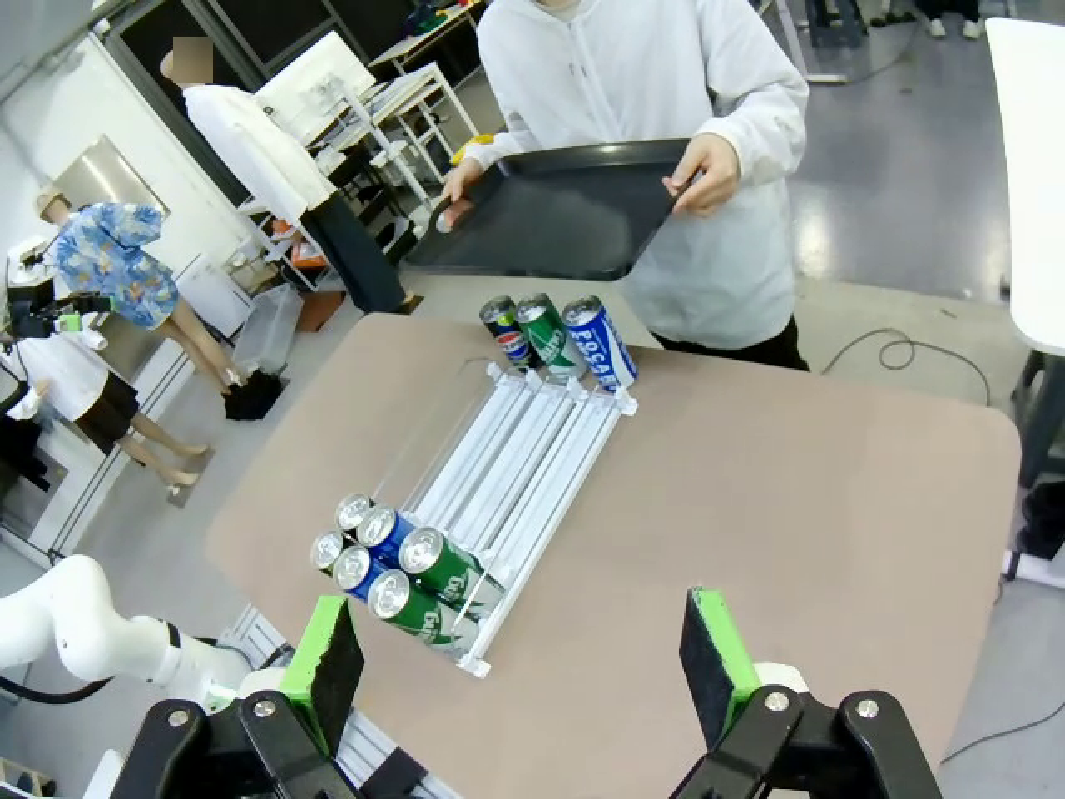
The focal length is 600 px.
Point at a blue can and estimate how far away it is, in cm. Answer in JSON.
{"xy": [383, 531], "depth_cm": 61.6}
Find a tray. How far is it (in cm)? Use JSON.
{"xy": [589, 228], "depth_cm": 65.8}
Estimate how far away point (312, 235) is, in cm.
248.1
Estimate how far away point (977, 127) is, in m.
1.96
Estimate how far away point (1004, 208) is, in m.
1.67
